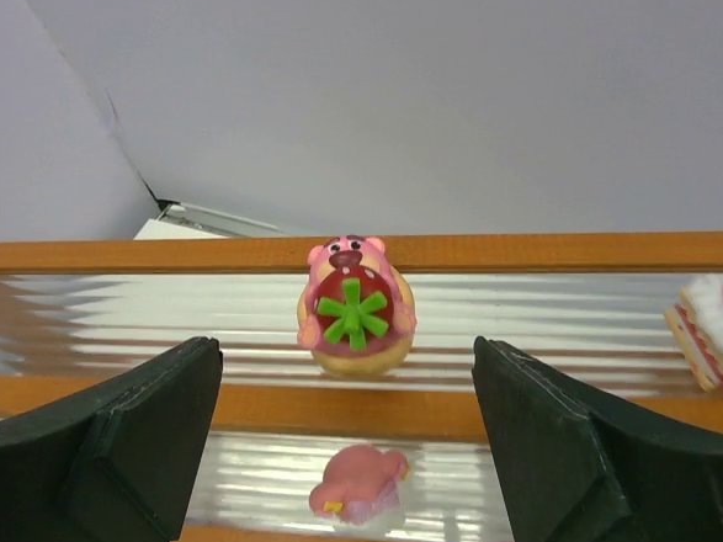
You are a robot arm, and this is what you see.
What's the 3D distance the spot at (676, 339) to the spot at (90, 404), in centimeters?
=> roughly 22.3 centimeters
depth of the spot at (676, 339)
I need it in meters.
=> Maybe 0.211 meters.
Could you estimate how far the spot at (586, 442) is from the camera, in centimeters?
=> The spot at (586, 442) sits about 8.0 centimeters away.
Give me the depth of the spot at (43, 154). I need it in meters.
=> Around 0.551 meters.
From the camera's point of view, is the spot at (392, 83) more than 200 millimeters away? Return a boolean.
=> true
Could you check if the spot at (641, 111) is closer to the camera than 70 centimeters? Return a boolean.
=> true
